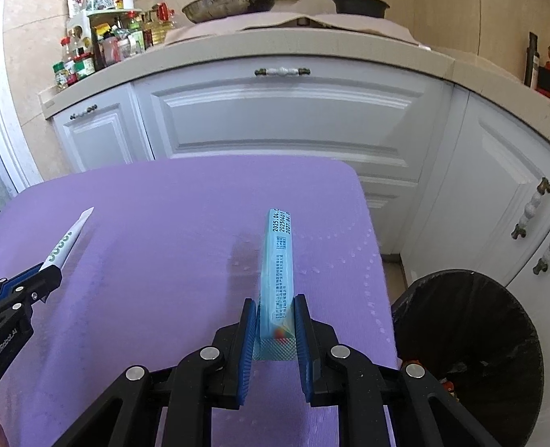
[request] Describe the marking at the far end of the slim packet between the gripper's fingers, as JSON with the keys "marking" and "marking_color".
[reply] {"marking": "small printed characters", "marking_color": "black"}
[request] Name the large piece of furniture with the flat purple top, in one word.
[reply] Table
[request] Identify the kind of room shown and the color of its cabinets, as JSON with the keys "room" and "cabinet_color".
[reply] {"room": "kitchen", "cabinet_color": "white"}
[request] Please tell me the depth of the black liner seen at (471, 356) as seen from the camera. Answer in m. Answer in JSON.
[reply] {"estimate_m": 0.243}
